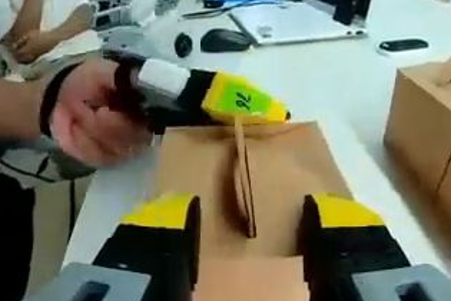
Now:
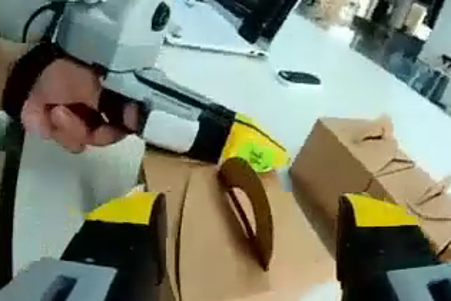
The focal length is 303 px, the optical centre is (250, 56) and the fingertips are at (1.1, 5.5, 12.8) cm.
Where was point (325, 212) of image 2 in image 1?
[419, 178]
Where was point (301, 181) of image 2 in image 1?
[394, 146]
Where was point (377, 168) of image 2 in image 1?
out of view
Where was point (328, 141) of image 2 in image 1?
[409, 91]
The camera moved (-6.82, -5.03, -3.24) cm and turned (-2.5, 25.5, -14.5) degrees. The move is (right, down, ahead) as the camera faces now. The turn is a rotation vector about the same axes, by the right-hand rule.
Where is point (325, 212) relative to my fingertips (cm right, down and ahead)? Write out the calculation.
Same point in image 1: (419, 178)
Lens distortion: too large to triangulate
Depth ≈ 28.4 cm
Right of the camera ≈ 7.9 cm
Down from the camera ≈ 16.5 cm
From the fingertips = (right, down, depth) - fingertips = (7.9, 16.5, 28.4) - (1.1, 5.5, 12.8) = (6.8, 11.0, 15.6) cm
Between the fingers? no
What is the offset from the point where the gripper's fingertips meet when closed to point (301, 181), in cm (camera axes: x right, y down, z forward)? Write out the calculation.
Same point in image 1: (394, 146)
Lens distortion: too large to triangulate
Depth ≈ 32.5 cm
Right of the camera ≈ 5.8 cm
Down from the camera ≈ 14.3 cm
From the fingertips = (right, down, depth) - fingertips = (5.8, 14.3, 32.5) - (1.1, 5.5, 12.8) = (4.7, 8.8, 19.7) cm
Between the fingers? no
